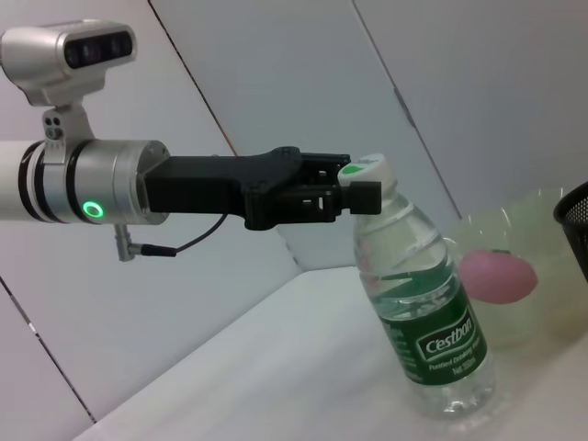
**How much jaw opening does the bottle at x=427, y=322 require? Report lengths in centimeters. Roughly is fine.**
6 cm

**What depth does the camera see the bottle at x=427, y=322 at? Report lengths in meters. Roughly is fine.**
0.36 m

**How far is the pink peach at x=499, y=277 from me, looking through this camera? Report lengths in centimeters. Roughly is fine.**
46 cm

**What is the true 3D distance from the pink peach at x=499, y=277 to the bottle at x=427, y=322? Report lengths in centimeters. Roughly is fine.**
13 cm

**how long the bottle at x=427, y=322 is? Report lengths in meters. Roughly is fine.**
0.18 m

